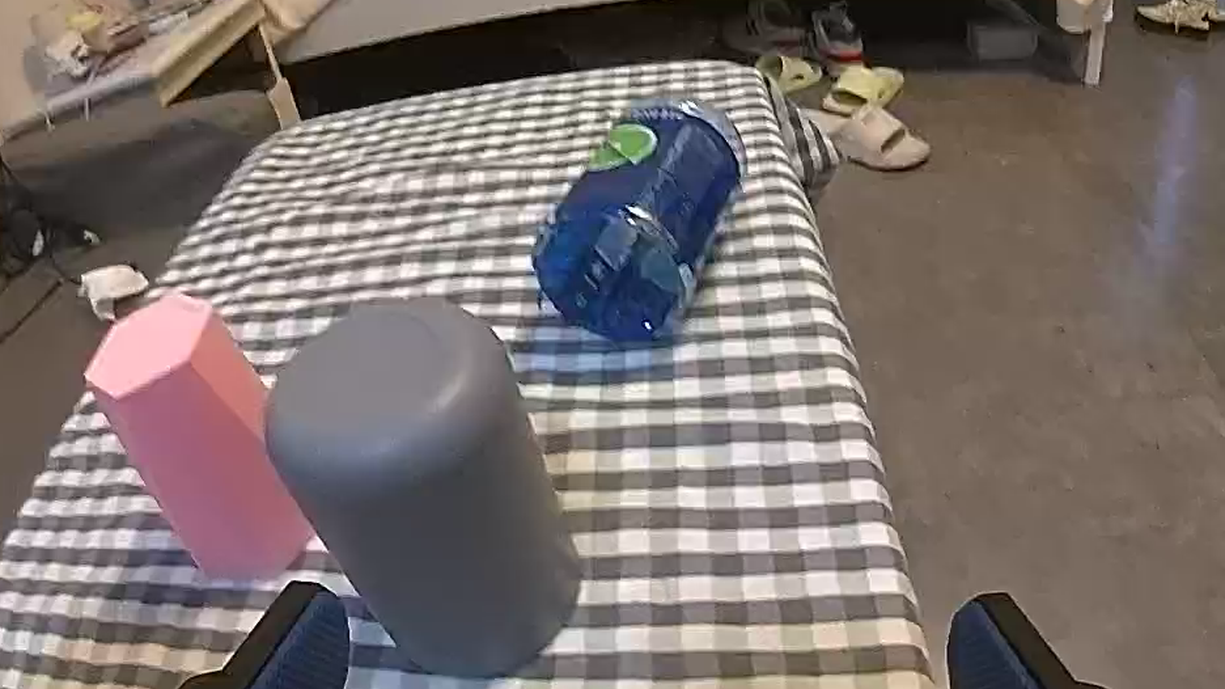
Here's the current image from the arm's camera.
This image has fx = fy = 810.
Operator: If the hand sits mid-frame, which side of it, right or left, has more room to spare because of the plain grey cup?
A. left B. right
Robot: B
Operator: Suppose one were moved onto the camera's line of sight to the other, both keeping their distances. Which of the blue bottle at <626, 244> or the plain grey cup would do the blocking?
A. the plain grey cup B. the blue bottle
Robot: A
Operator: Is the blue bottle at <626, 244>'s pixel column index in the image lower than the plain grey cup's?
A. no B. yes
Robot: A
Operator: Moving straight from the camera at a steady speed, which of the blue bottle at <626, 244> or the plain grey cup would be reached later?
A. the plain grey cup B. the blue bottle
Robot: B
